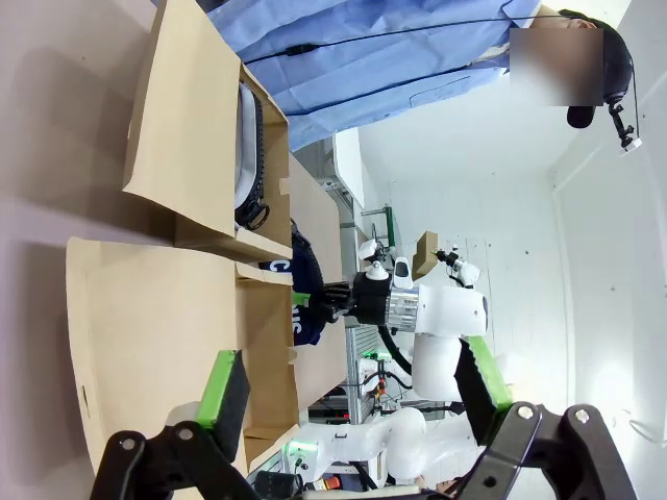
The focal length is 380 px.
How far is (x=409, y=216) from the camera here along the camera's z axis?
11.986 feet

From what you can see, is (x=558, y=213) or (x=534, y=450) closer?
(x=534, y=450)

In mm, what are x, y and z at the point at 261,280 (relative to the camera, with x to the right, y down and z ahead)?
(-95, 33, 489)

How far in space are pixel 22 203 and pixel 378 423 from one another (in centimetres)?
101.1

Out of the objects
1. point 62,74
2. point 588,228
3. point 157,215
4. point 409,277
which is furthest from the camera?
point 588,228

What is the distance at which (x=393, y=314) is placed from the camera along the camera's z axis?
63.0cm

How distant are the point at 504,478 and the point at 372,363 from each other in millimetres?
2128

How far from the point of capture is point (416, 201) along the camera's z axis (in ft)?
11.990

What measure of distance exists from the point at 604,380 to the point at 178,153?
3351mm

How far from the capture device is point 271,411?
0.553 meters

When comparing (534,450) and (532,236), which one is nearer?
(534,450)

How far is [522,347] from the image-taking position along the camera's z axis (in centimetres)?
315.5

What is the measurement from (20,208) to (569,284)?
386.7 centimetres

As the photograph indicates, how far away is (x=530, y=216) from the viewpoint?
3.379 metres

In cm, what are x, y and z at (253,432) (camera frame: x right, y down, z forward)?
(-12.0, 26.6, 51.7)

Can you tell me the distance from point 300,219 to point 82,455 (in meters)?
0.716

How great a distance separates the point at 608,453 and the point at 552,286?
3.740m

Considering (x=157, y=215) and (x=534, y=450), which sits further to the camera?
(x=157, y=215)

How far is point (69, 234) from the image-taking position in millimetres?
276

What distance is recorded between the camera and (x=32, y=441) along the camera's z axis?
0.667 ft

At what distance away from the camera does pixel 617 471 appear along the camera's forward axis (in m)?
0.061

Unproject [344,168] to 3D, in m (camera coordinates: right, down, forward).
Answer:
(0.045, -0.359, 1.524)

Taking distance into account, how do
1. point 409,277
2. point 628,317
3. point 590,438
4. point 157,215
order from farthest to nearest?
point 628,317
point 409,277
point 157,215
point 590,438
